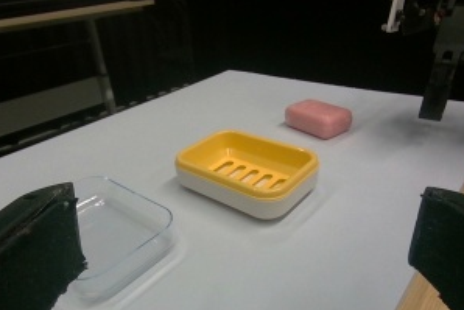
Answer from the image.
[request] How wide does the yellow plastic dish measure (meters)? Leave out the unit.
[reply] 0.138
[request] What's the overall length of the pink soap bar (meters)? Leave out the unit.
[reply] 0.084
[request] Please tell me the depth of the yellow plastic dish as seen from the camera. (in meters) Leave out the unit.
[reply] 0.364
